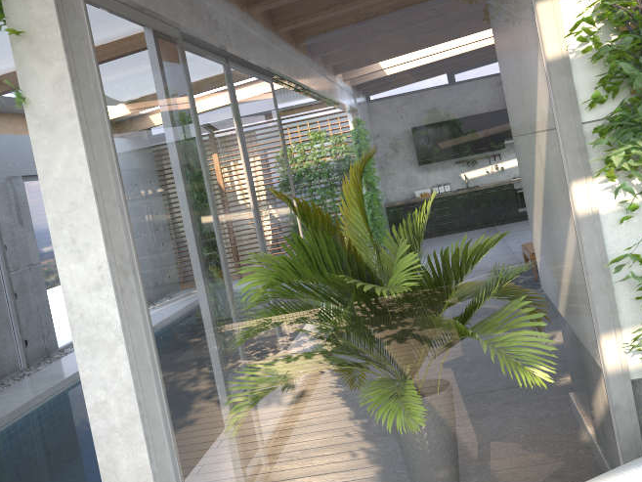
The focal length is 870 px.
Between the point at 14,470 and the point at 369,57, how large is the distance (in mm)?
5063

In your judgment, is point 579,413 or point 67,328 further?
point 67,328

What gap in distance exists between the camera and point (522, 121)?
312 centimetres

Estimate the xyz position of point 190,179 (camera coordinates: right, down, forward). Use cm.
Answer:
(-50, -24, 331)

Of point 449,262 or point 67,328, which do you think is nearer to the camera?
point 449,262

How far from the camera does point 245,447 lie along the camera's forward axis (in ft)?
11.1

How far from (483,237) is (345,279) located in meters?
0.53

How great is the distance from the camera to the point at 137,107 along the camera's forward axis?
10.8ft

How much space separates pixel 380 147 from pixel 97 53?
1149mm

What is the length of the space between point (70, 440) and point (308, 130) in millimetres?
5076

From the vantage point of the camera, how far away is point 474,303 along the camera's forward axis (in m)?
3.21

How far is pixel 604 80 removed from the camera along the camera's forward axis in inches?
115

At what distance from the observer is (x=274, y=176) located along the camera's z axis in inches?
128

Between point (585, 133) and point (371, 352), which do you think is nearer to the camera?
point (585, 133)

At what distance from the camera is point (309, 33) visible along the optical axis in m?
3.19

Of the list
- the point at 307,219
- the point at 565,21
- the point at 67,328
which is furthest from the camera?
the point at 67,328

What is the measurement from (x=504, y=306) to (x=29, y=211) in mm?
9911

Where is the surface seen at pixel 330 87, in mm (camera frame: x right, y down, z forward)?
(36, -570, 3197)

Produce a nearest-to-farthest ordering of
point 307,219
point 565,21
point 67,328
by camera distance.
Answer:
point 565,21
point 307,219
point 67,328

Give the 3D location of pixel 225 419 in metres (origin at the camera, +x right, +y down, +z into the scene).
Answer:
(-0.37, 0.69, 3.39)

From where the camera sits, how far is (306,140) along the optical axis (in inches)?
127

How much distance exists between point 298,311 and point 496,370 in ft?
2.52

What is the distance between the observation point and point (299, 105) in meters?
3.22
